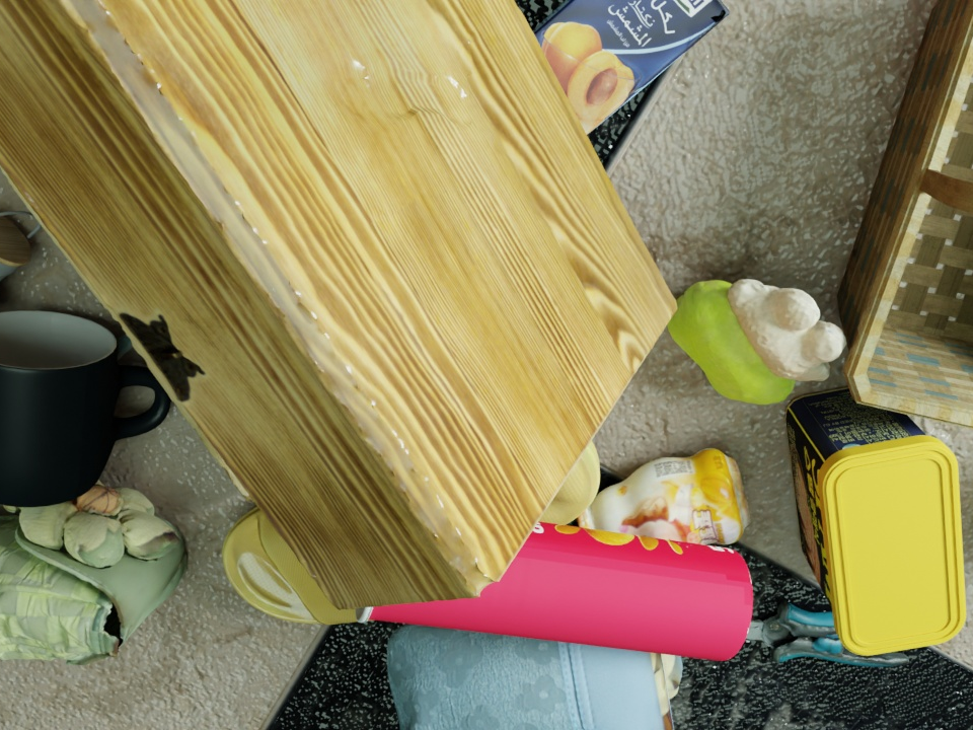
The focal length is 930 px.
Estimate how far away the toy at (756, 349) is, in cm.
55.0
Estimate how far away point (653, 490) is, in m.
0.575
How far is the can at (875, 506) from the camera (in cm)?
58.2
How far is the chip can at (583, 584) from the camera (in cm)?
53.9
